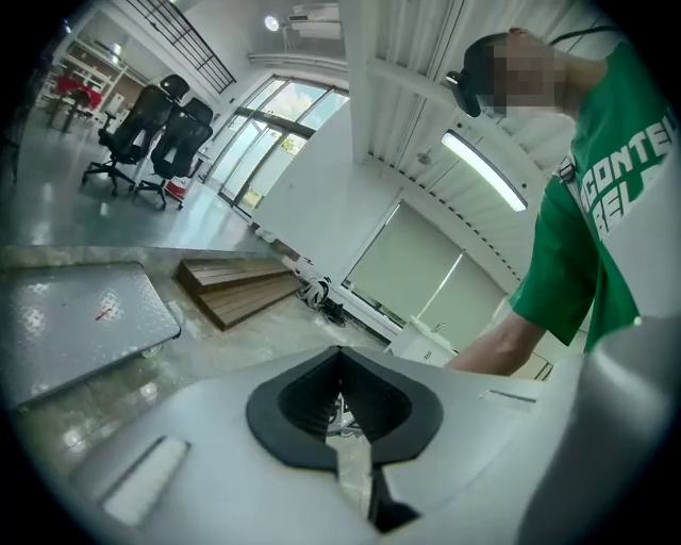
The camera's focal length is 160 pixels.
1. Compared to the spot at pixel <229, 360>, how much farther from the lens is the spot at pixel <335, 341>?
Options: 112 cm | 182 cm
112 cm
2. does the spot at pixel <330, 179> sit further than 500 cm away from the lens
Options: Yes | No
No
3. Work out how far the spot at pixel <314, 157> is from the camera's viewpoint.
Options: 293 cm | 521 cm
293 cm
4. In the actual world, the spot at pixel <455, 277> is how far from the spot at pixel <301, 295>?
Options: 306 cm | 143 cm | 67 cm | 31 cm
306 cm
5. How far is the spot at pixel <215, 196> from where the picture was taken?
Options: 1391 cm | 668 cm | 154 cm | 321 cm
321 cm
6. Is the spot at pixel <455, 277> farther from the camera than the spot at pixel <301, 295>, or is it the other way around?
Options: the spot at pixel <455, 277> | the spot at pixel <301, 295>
the spot at pixel <455, 277>
